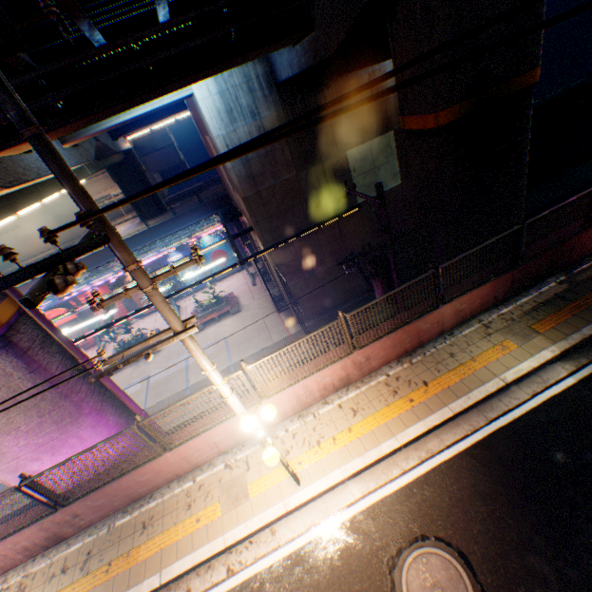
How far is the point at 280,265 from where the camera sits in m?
18.3

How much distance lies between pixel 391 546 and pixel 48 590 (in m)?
7.37

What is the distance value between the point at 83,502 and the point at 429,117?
478 inches

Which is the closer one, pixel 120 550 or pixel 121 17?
pixel 120 550

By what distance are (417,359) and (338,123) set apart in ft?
43.1

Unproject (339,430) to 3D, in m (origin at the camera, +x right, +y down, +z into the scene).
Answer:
(1.04, 3.21, 7.22)

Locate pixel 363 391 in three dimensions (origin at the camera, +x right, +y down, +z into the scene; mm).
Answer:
(1750, 2463, 7857)

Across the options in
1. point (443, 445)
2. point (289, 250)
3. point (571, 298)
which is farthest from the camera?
point (289, 250)

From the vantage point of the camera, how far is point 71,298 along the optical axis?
84.6 ft

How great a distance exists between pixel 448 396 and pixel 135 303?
28546 millimetres

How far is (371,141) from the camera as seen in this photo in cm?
1667

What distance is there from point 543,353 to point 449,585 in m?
5.15

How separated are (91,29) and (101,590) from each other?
1205 centimetres

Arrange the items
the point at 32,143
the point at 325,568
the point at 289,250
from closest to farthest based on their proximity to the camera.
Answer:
the point at 32,143 < the point at 325,568 < the point at 289,250

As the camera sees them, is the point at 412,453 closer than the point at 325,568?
No

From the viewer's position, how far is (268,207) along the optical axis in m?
16.5

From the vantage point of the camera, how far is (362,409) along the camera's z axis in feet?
24.5

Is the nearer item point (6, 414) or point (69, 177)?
point (69, 177)

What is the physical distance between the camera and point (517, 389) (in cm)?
679

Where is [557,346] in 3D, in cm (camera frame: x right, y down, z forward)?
(611, 118, 706)

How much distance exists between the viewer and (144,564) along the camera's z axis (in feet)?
20.8

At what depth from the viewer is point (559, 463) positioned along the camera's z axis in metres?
5.52

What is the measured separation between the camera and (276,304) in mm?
20073
